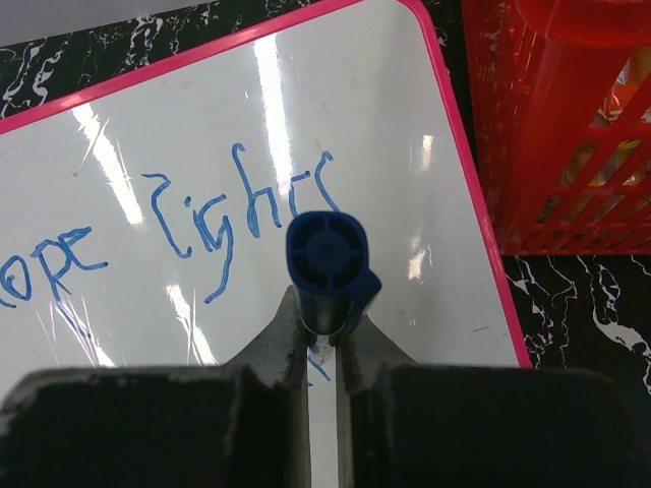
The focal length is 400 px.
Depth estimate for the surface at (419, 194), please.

19.9 cm

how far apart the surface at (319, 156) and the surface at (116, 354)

14.9 cm

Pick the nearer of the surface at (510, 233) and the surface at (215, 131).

the surface at (215, 131)

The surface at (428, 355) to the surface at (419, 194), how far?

8.5 cm

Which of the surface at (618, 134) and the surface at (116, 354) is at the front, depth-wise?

the surface at (618, 134)

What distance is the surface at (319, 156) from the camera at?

19.6 cm

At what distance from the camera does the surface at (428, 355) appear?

21.1 cm

